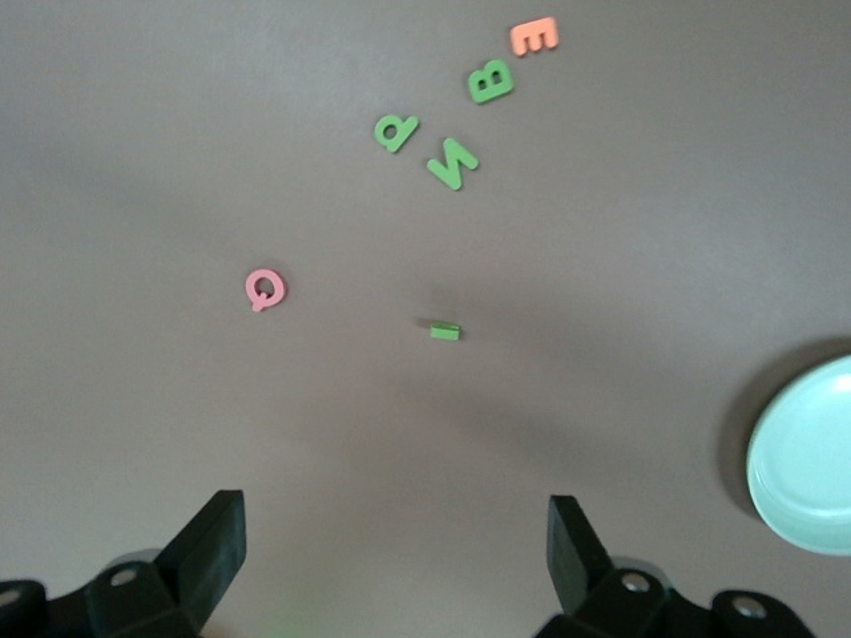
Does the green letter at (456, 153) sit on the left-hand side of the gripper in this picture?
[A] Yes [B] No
[B] No
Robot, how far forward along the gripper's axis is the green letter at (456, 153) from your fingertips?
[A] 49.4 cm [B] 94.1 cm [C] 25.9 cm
[C] 25.9 cm
